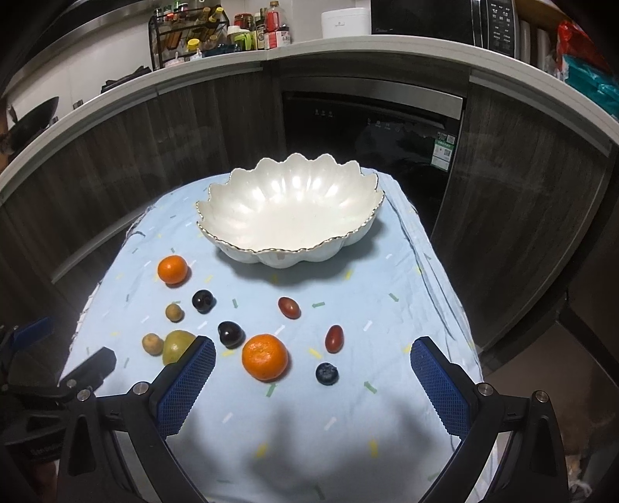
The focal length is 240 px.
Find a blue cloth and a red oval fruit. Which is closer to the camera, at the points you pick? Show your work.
Blue cloth: at (364, 439), depth: about 16.7 cm
Red oval fruit: at (334, 341), depth: about 23.1 cm
Depths: 16.7 < 23.1
Answer: blue cloth
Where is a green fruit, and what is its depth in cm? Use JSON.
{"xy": [177, 341], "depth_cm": 19.9}
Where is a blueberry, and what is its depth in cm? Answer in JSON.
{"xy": [327, 376], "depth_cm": 20.5}
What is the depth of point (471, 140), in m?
0.339
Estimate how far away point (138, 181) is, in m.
0.538
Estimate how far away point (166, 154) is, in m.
0.557
